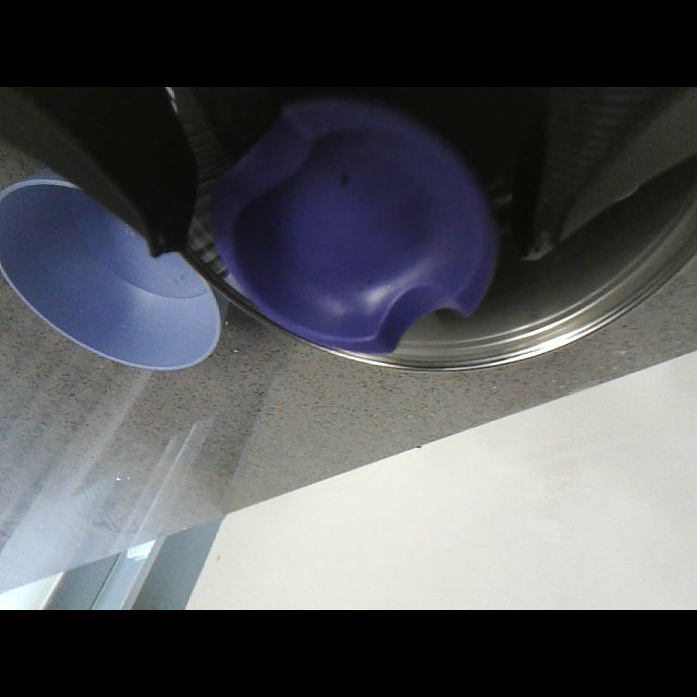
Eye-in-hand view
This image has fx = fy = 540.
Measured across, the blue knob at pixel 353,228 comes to 5.4 cm.
